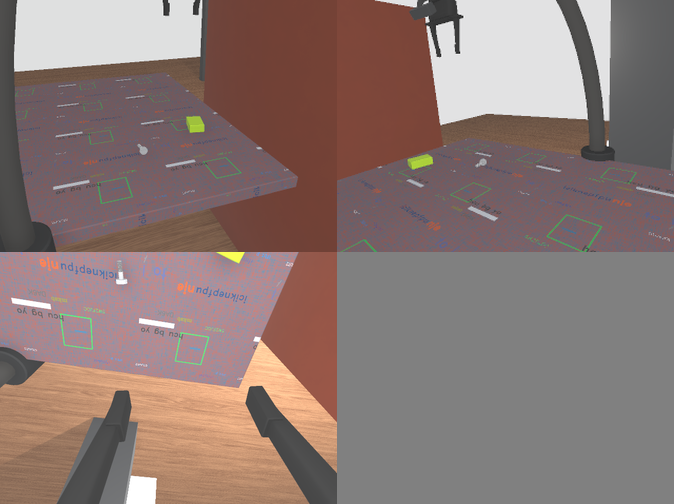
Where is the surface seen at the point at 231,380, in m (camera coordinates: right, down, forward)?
(0.150, 0.006, 0.487)

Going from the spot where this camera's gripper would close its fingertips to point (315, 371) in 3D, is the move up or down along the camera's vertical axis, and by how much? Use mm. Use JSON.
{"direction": "up", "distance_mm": 30}

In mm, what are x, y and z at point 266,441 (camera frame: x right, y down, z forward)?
(876, 569, 1834)

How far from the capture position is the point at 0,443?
187.2 cm

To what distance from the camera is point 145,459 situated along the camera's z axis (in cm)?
199.2

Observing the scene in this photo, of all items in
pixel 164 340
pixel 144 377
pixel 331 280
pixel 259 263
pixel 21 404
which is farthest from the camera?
pixel 21 404

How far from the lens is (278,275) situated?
361 millimetres

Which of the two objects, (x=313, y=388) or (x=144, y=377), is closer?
(x=313, y=388)

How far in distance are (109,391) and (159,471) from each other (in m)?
1.091

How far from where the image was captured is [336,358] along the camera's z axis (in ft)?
1.617

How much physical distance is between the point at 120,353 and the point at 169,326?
0.124m

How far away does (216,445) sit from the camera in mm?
1867

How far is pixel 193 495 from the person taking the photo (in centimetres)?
238.1

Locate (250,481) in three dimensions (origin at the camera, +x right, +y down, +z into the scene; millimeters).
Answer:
(877, 1121, 2206)

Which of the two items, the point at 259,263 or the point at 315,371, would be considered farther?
the point at 315,371

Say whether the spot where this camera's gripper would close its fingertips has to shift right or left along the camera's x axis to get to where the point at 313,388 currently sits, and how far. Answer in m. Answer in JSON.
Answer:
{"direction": "right", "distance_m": 0.378}

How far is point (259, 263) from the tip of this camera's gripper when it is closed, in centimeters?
34.8

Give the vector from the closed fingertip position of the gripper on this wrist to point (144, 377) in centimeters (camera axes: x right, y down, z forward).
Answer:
(-18.6, -1.2, 134.5)

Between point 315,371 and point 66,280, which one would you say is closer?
point 66,280

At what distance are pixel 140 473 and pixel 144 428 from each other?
68.9 centimetres

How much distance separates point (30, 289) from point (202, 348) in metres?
0.349

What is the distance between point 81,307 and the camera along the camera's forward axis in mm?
395

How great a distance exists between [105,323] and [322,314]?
0.564 meters

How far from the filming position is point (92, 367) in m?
0.469

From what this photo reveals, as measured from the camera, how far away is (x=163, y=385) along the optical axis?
58.88 inches

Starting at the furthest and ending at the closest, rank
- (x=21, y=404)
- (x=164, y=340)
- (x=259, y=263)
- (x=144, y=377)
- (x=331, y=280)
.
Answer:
1. (x=21, y=404)
2. (x=144, y=377)
3. (x=331, y=280)
4. (x=164, y=340)
5. (x=259, y=263)

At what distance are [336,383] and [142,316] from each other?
47.5cm
